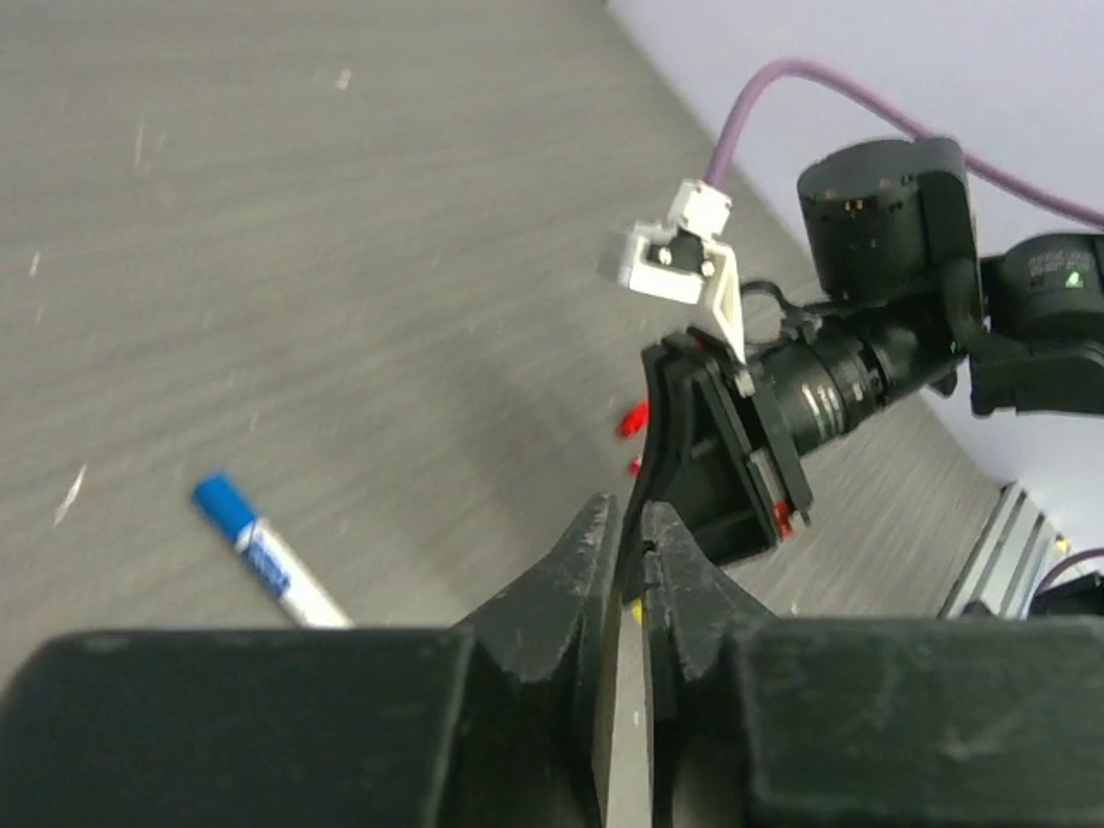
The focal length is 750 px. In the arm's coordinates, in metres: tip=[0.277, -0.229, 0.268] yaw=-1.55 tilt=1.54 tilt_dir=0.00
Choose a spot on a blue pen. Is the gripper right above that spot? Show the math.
Blue pen: pixel (261, 547)
Going straight down, the gripper lands at: (329, 765)
Gap right in the picture: about -0.054 m
Gap up in the picture: about 0.083 m
Picture right, in the arm's axes = (cos(yaw), sin(yaw)) = (cos(-1.55), sin(-1.55)) = (0.021, -1.000)
Picture up, in the arm's axes = (-sin(yaw), cos(yaw)) = (1.000, 0.021)
Move = gap right * picture right + gap up * picture up = -0.054 * (0.021, -1.000) + 0.083 * (1.000, 0.021) = (0.082, 0.056) m
Goal = tip + move = (0.277, -0.229) + (0.082, 0.056) = (0.359, -0.173) m
Length of the move = sqrt(0.082^2 + 0.056^2) = 0.099 m
Lined up (within 0.02 m)? 0.099 >= 0.02, so no
